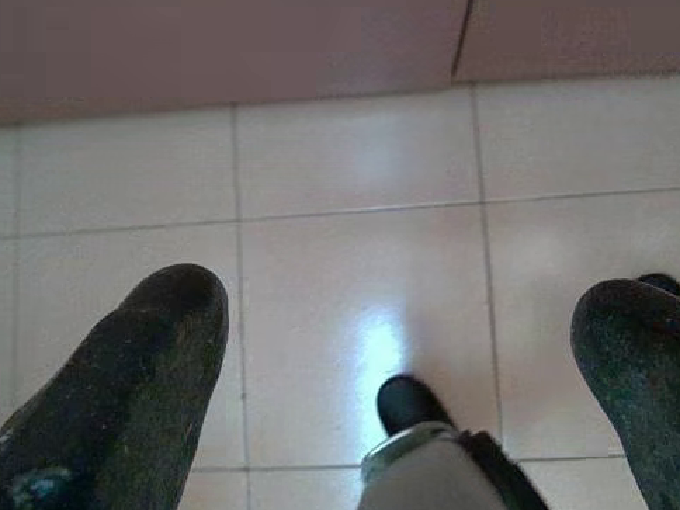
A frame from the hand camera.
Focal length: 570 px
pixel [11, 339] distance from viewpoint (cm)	70.7
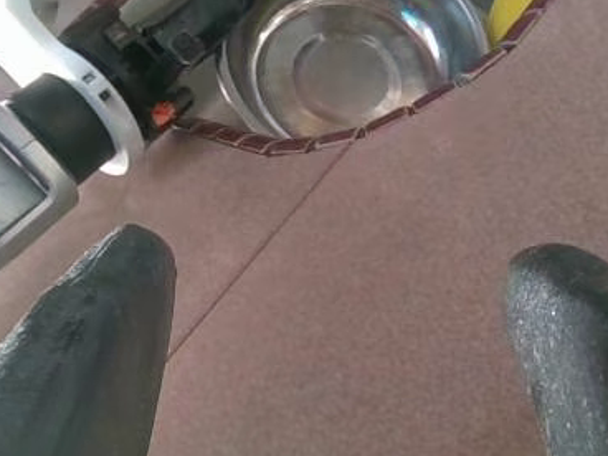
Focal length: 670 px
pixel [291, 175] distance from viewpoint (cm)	25.5
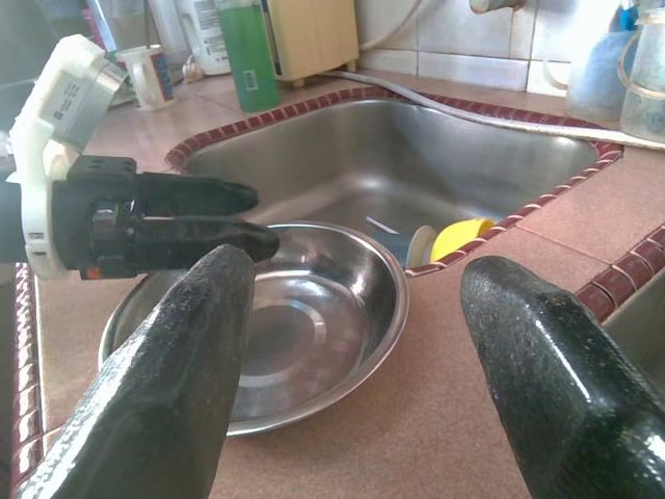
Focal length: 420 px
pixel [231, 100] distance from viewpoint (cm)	69.3
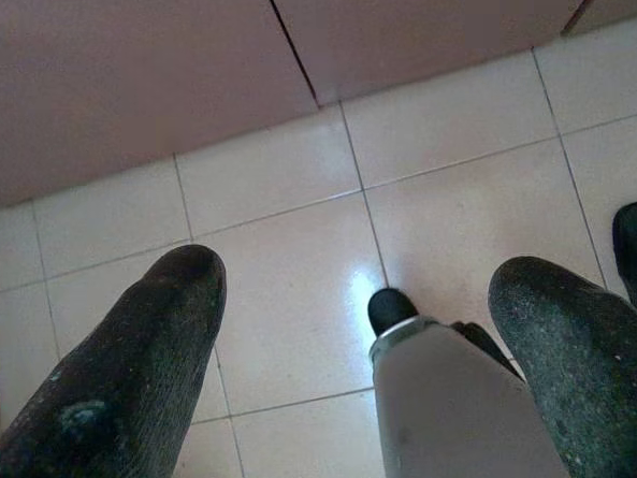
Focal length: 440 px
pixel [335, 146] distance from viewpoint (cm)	65.5
